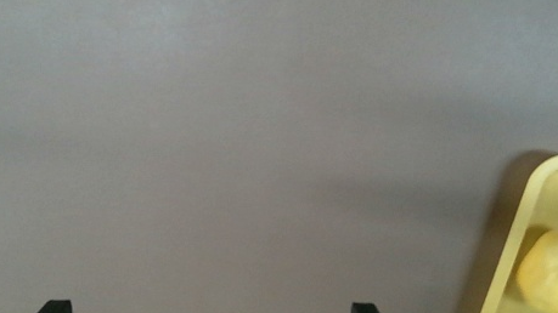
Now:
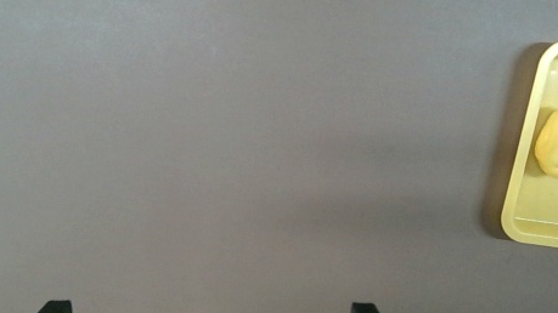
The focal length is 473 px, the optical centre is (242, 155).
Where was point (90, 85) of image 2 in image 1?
[21, 146]
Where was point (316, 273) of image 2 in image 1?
out of view
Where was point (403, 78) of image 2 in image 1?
[367, 174]
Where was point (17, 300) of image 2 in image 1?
out of view
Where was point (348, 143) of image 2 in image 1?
[298, 240]
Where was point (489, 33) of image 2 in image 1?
[475, 133]
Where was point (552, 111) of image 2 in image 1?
[542, 231]
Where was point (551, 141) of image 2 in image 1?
[535, 271]
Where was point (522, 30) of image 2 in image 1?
[515, 134]
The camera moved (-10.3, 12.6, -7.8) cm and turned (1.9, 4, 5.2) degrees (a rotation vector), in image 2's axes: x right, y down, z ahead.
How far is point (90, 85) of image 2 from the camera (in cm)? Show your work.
Same point in image 1: (21, 146)
Lens distortion: small
Corrected for the turn = (21, 146) rotated by (-1.9, -4, -5.2) degrees = (-20, 184)
Parallax in x = -20 - 90 = -110 px
Pixels from centre = -20 - 242 = -262 px
Depth = (focal length * move right - pixels from centre * move ahead) / parallax = (473 * (-10.3) - (-262) * (-7.8)) / (-110) = (-4871.9 - 2043.6) / (-110) = -6915.5 / (-110) = 62.9 cm
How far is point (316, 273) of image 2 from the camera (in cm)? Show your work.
Same point in image 1: out of view, so can't triangulate
Depth by eye: about 64.6 cm
